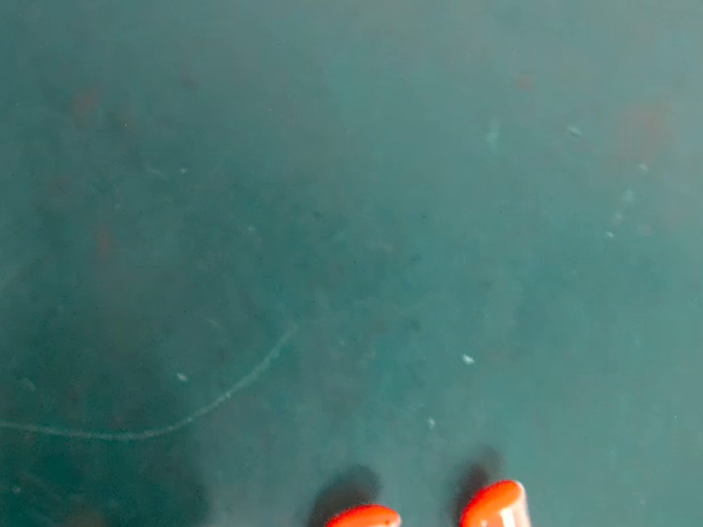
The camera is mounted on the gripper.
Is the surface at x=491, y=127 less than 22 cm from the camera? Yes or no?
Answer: Yes
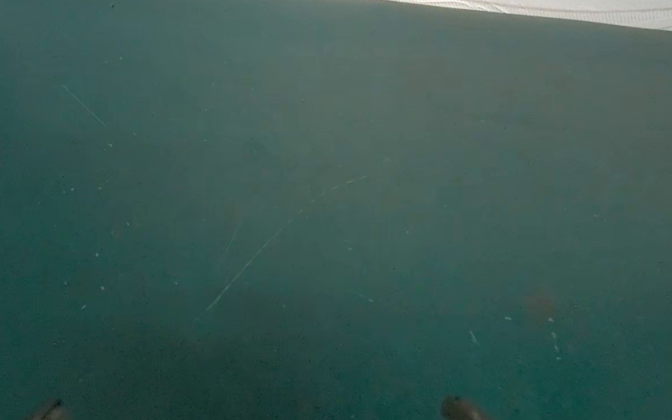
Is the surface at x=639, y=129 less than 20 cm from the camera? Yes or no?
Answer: No
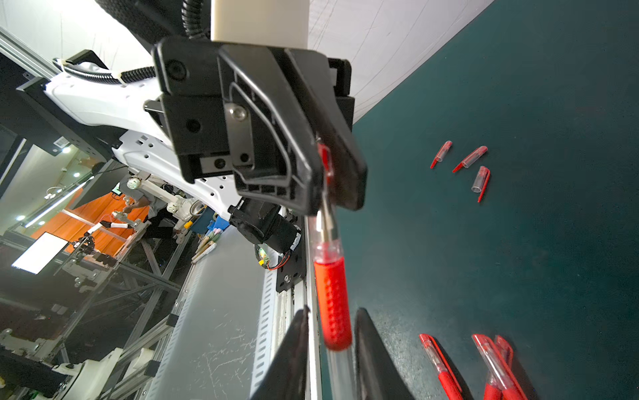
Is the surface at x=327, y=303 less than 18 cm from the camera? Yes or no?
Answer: Yes
